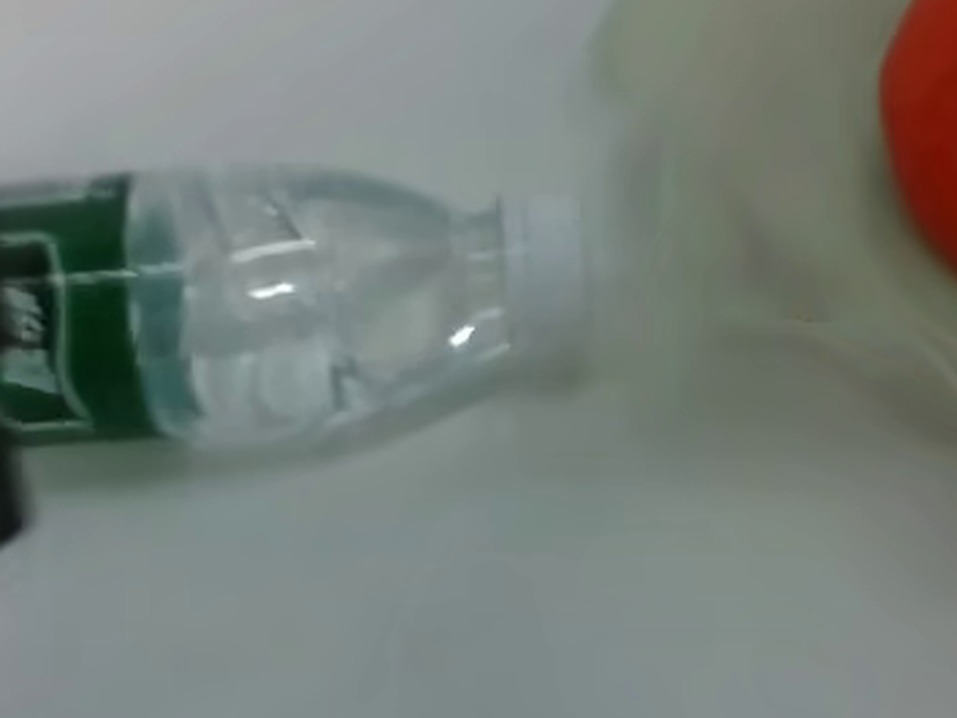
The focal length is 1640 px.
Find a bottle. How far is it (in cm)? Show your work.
Pixel: (253, 310)
Edges: (264, 168), (274, 447)
Apparent size = √((274 - 264)² + (447 - 168)²) = 279 px
Actual size ≈ 6.0 cm
Distance from the camera = focal length · actual size / apparent size = 1640 · 6.0 / 279 = 35.3 cm
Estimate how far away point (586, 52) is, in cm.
42.6
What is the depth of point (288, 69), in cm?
43.1
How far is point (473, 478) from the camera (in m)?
0.356
